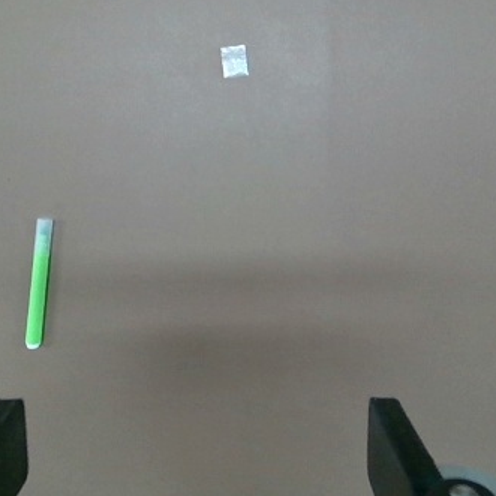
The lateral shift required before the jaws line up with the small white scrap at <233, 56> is 7 millimeters right.
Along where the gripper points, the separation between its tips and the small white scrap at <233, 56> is 417 millimeters.
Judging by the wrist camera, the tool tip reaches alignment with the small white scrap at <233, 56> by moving up.
